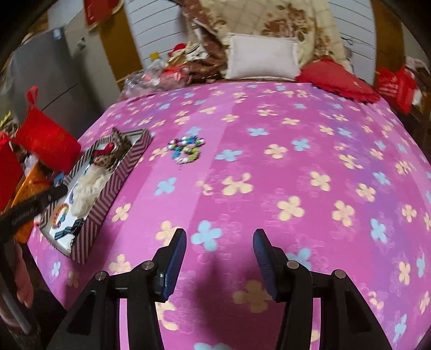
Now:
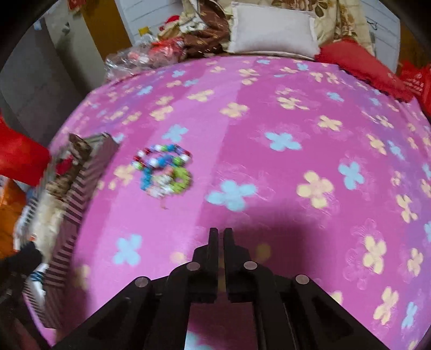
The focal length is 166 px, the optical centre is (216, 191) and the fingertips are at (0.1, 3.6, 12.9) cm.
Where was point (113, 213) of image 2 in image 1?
[153, 171]
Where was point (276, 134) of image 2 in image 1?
[254, 129]
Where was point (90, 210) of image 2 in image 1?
[133, 173]
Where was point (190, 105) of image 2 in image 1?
[202, 116]
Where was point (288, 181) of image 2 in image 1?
[259, 148]
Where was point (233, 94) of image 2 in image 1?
[229, 109]
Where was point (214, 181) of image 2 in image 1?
[219, 150]
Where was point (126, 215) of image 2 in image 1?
[164, 170]
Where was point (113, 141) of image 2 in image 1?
[149, 135]
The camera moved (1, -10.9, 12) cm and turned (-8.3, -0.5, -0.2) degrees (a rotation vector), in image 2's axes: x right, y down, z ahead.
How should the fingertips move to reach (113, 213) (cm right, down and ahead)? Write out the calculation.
In image 1: (153, 171)
Lens distortion: too large to triangulate
Estimated depth ~ 17.5 cm
Right of the camera ~ -12.9 cm
Down from the camera ~ 2.7 cm
From the fingertips = (right, down, depth) - fingertips = (-12.9, 2.7, 17.5) - (0.1, 3.6, 12.9) = (-13.0, -0.9, 4.6) cm
Between the fingers? no
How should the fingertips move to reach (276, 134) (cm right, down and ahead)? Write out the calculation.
In image 1: (254, 129)
Lens distortion: too large to triangulate
Estimated depth ~ 19.1 cm
Right of the camera ~ 7.5 cm
Down from the camera ~ -7.1 cm
From the fingertips = (right, down, depth) - fingertips = (7.5, -7.1, 19.1) - (0.1, 3.6, 12.9) = (7.4, -10.7, 6.2) cm
Between the fingers? no
